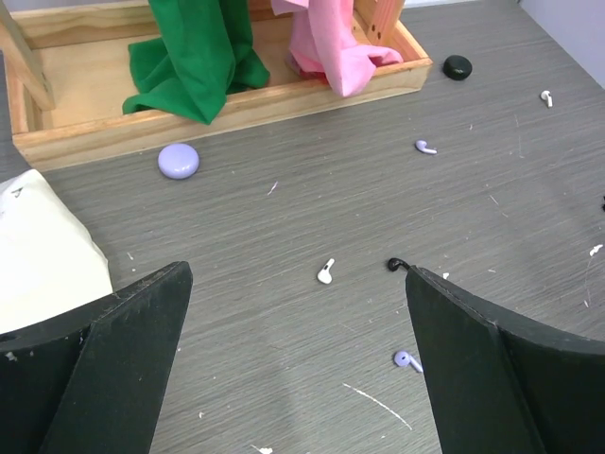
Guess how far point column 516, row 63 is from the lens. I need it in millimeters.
684 mm
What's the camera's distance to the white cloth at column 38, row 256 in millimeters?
338 mm
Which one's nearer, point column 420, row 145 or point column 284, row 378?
Point column 284, row 378
